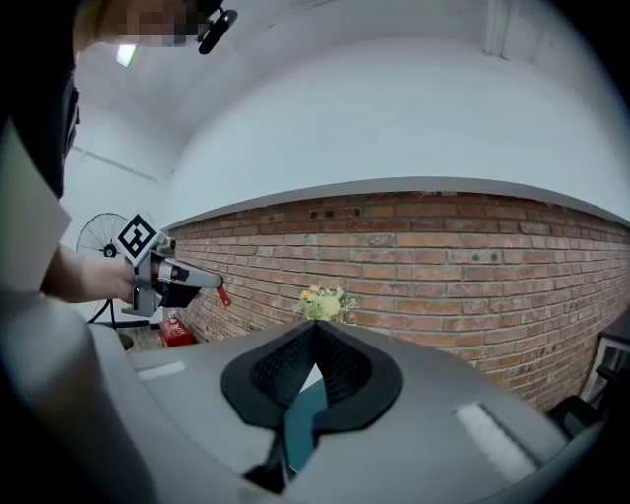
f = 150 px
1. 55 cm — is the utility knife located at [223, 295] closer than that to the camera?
Yes
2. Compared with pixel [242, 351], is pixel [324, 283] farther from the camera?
Yes
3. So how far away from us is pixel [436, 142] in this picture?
~35.2 cm
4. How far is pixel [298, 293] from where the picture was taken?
~62.8 cm
